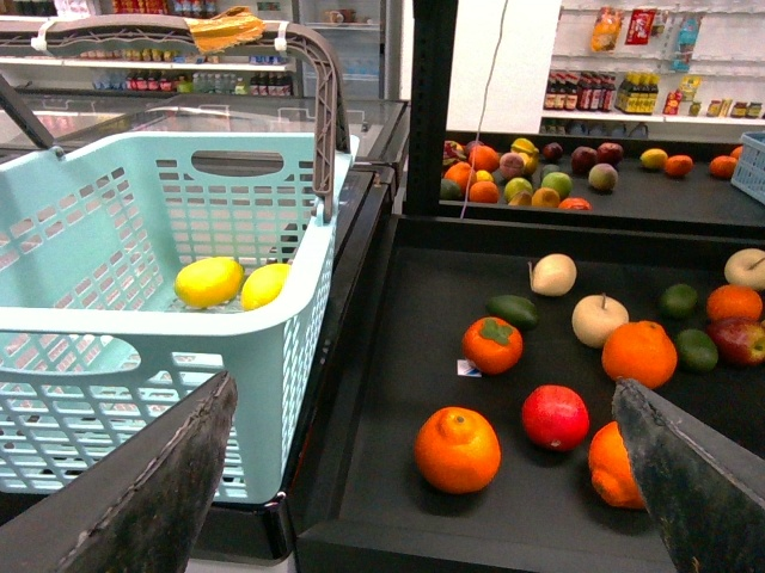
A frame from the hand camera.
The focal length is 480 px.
- The teal basket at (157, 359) sideways from the fingers: how far (centimetres)? Leave out the unit. Count right as positive.
= -12.3
- distance from camera to the teal basket (centimetres)? Leave out the unit.
= 24.0
